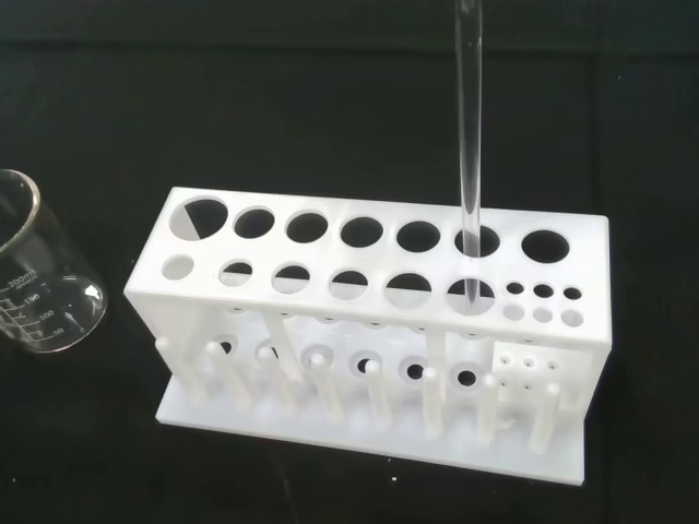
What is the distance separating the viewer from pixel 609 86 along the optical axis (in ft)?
1.660

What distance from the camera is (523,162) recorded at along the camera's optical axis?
0.470m

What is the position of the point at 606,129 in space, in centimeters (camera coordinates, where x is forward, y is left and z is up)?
(48.0, -18.1, 9.5)

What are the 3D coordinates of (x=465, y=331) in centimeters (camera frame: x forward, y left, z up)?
(29.2, -5.0, -3.0)

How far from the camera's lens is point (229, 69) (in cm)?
57.2

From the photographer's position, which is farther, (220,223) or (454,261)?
(220,223)

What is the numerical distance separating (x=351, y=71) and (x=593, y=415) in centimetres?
33.5

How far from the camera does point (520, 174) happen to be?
1.522ft

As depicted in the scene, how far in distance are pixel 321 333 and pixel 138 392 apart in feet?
0.370

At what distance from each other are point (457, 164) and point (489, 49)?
13.2 centimetres

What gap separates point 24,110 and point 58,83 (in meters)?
0.039

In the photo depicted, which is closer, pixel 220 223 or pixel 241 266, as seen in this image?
pixel 241 266

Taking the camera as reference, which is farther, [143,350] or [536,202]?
[536,202]

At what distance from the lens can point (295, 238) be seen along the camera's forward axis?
0.347m

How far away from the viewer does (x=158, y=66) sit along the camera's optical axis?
0.585m

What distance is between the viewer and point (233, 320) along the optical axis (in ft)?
1.345

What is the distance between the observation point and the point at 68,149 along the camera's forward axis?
532mm

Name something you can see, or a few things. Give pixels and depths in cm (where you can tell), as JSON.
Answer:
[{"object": "rod", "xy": [470, 153], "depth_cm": 25.0}, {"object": "rack", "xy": [371, 329]}, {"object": "glass beaker", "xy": [44, 284]}]
